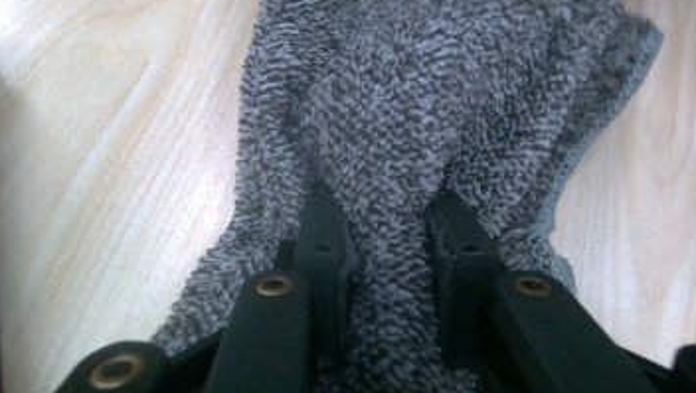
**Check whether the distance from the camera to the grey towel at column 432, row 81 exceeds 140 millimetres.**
no

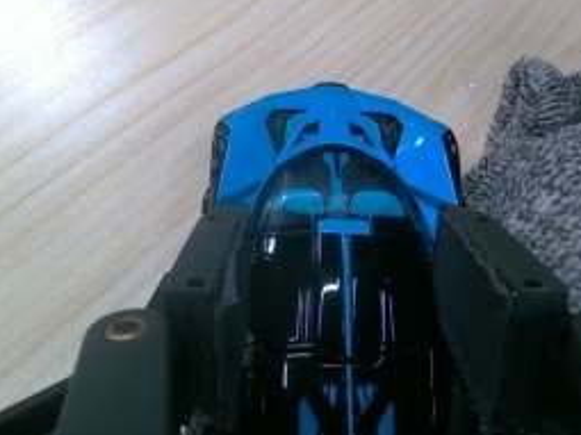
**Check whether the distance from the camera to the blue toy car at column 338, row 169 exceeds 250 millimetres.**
no

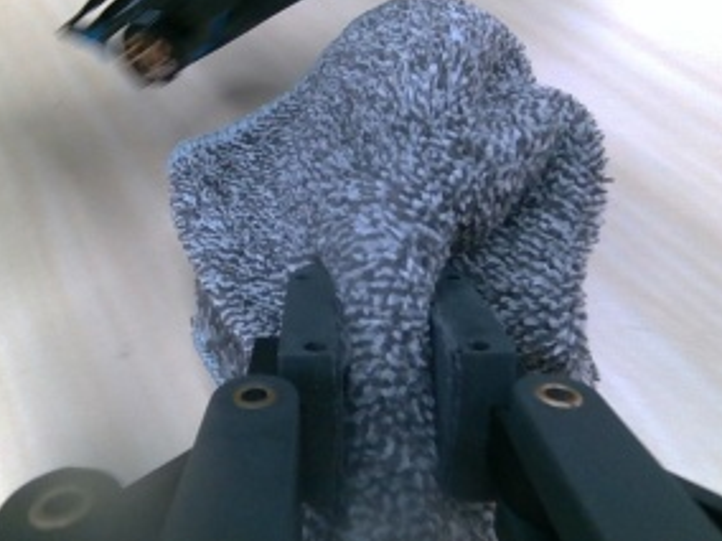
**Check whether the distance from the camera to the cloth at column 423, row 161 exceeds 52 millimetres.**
yes

